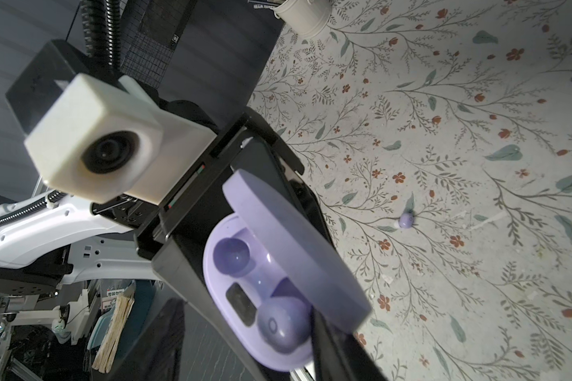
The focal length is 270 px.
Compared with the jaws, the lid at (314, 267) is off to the right.
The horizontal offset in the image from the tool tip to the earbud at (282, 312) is 0.4 in right.
